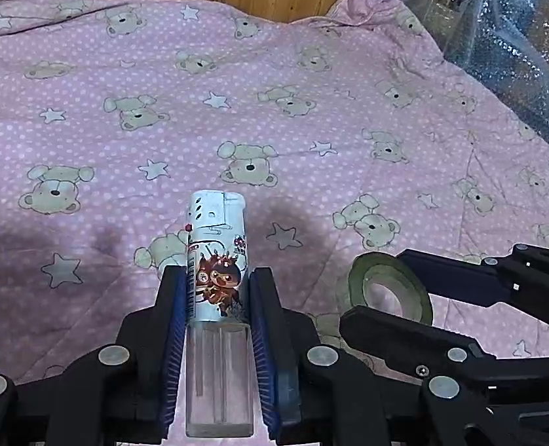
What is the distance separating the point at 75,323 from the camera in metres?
0.24

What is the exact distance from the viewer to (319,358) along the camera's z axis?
0.09 metres

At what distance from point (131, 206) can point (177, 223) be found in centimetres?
4.0

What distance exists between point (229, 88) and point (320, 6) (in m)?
0.30

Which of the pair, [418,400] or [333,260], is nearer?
[418,400]

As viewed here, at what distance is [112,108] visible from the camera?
373 millimetres

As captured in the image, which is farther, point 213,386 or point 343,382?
point 213,386

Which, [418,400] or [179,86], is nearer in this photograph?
[418,400]

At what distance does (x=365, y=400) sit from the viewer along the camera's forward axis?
0.07 metres

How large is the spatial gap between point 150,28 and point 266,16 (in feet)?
0.73

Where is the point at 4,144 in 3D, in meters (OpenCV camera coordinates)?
(-0.249, -0.068, 0.307)

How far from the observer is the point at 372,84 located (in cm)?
53.8

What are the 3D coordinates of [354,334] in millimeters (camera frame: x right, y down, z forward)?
(32, 44, 153)

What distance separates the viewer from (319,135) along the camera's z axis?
0.43 metres

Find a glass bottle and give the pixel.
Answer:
[453,6]

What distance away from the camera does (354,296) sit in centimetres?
16.4

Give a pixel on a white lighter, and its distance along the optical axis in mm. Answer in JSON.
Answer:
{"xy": [218, 255], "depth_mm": 125}

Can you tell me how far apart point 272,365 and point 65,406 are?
0.142 ft

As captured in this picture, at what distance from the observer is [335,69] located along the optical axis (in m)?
0.54
